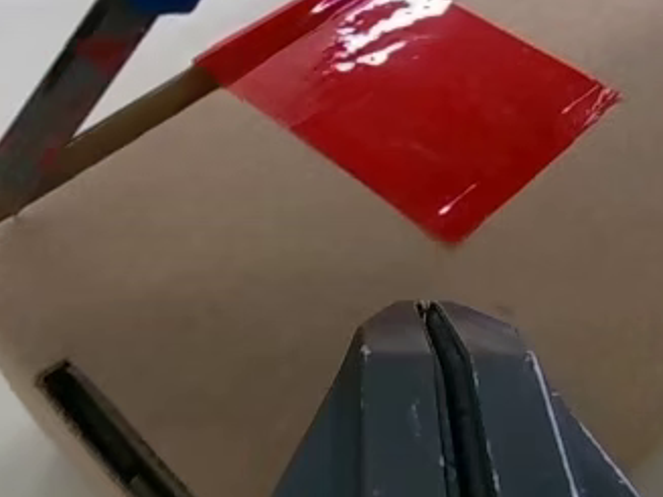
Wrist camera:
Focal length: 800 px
How far back from the lens is pixel (25, 126)?
about 124 mm
depth from camera for pixel (284, 130)
about 132 mm
Is pixel (33, 396) less than 60 mm from the camera? (yes/no)
no
